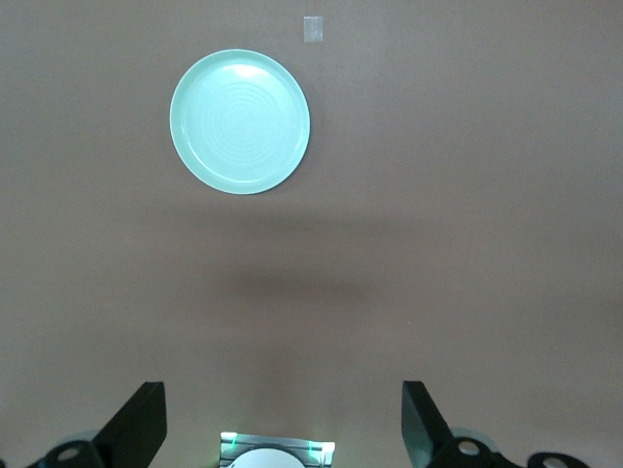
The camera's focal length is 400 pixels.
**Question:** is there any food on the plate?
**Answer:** no, it's empty

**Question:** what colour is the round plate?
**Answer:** pale turquoise

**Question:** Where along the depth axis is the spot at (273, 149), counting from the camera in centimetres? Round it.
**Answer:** 55 cm.

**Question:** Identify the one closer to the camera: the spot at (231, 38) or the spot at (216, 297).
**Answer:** The spot at (231, 38).

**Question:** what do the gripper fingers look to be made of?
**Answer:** black plastic or metal

